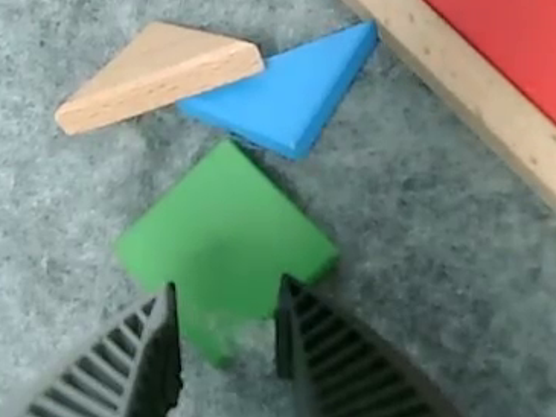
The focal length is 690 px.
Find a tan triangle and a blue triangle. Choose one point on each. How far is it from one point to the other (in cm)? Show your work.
Tan triangle: at (160, 75), depth ≈ 13.6 cm
Blue triangle: at (287, 90), depth ≈ 13.7 cm
Offset across the image ≈ 2.5 cm
Depth offset = 13.7 - 13.6 = 0.1 cm
Straight-line distance = √(offset across the image² + depth offset²) = √(2.5² + 0.1²) = 2.5 cm
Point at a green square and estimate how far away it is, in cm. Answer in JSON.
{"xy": [227, 238], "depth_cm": 13.4}
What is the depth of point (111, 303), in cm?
14.8
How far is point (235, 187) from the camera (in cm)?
13.5
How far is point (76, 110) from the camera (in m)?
0.141
